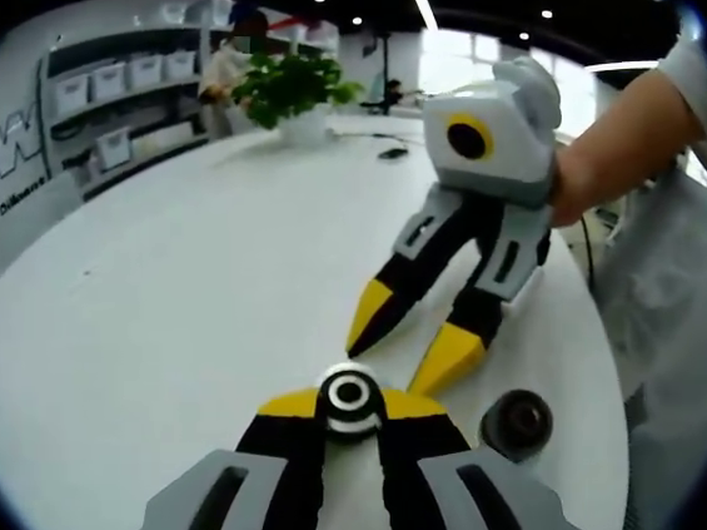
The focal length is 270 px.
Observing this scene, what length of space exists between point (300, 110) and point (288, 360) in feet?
2.138

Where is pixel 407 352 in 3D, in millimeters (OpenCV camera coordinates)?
(35, 57, 164)

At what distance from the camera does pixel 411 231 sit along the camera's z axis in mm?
172

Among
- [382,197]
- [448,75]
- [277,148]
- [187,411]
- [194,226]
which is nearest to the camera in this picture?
[187,411]

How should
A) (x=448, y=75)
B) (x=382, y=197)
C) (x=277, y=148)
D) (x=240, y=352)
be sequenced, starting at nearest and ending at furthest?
(x=240, y=352) < (x=382, y=197) < (x=277, y=148) < (x=448, y=75)

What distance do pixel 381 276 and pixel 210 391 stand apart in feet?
0.428

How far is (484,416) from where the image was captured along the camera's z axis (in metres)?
0.114

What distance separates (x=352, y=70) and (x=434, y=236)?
5.121 meters

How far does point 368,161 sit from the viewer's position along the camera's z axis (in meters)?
0.553

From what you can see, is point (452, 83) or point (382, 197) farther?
point (452, 83)

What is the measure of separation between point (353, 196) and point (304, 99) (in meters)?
0.410

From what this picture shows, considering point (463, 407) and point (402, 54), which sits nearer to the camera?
point (463, 407)

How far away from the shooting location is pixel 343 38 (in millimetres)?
3613

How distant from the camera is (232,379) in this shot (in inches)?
5.67

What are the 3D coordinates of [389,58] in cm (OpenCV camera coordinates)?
(69.7, -385.9, 385.7)

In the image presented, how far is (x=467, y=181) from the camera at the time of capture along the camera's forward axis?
14.8cm

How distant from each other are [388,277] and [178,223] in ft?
1.071

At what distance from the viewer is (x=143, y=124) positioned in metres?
1.644

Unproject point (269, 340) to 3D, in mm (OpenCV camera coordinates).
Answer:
(-57, 51, 171)

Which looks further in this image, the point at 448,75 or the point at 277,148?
the point at 448,75

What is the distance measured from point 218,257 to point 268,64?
65.3 cm

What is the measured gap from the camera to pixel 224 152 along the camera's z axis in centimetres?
75.3

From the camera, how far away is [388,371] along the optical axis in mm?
153
